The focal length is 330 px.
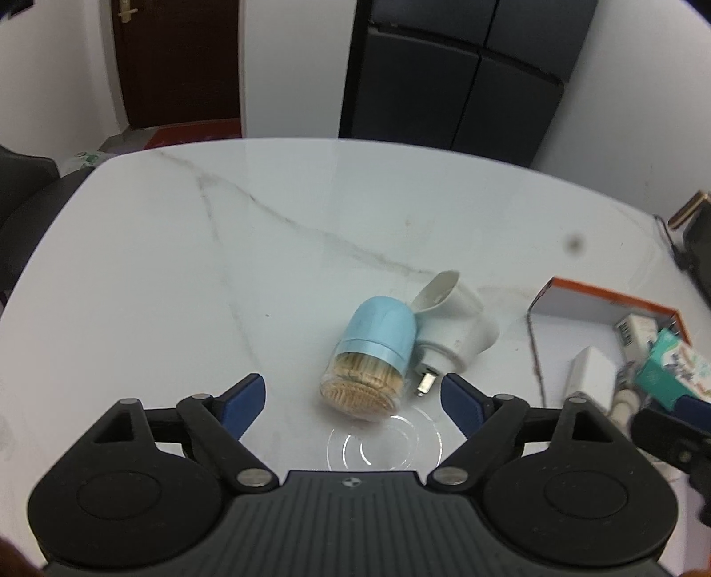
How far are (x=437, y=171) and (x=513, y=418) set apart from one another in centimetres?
38.5

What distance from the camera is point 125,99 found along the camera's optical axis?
1.473 metres

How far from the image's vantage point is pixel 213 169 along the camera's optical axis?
350 mm

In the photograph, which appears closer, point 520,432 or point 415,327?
point 520,432

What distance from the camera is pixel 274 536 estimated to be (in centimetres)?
4.4

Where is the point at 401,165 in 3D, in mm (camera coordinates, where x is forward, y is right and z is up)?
(398, 61, 178)

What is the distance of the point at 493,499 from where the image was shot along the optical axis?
51mm

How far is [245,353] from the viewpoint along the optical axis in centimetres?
22.8

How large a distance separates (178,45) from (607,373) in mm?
2263

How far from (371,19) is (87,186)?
0.994 metres

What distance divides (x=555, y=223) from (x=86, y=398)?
550mm

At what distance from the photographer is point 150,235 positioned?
0.279m

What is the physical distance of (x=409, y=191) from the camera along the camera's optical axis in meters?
0.365

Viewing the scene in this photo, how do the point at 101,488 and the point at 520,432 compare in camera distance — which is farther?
the point at 520,432

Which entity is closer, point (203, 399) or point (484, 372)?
point (203, 399)

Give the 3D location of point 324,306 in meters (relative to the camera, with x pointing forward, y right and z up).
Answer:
(0.260, -0.023, -0.001)

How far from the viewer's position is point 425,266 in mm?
300

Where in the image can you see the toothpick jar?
[371,355]
